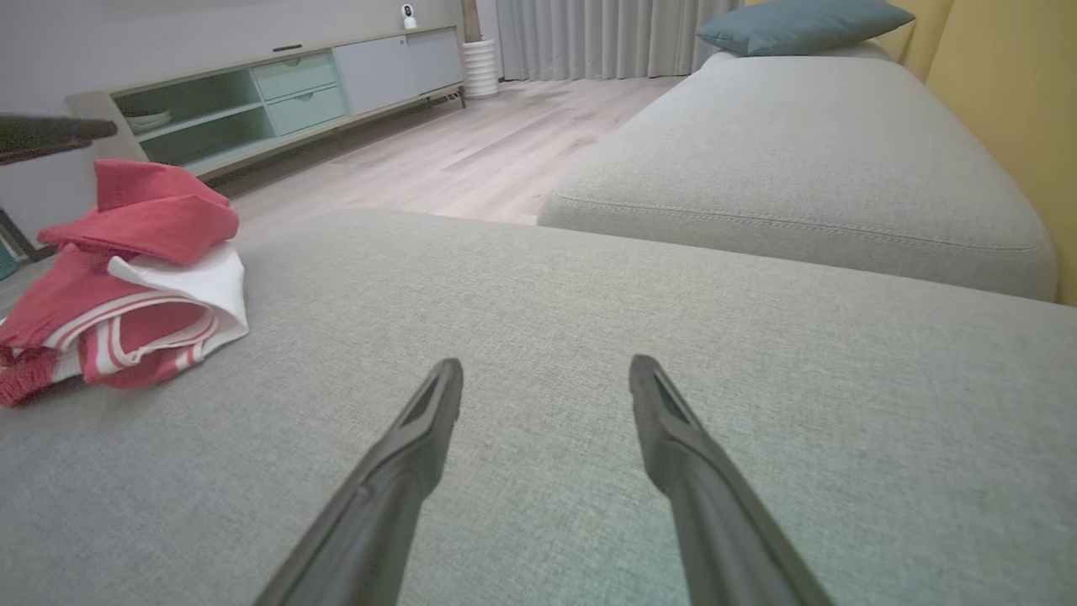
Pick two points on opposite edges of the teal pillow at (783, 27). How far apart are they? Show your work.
Physical size ≈ 61.2 cm
Edge pixels: (699, 29), (903, 25)
Apparent size = √((903 - 699)² + (29 - 25)²) = 204 px
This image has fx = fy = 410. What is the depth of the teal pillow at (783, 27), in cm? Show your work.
Distance from the camera = focal length · physical size / apparent size = 410 · 61.2 / 204 = 123.0 cm
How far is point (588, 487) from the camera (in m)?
0.159
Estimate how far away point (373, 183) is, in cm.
176.7
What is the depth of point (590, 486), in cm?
15.9
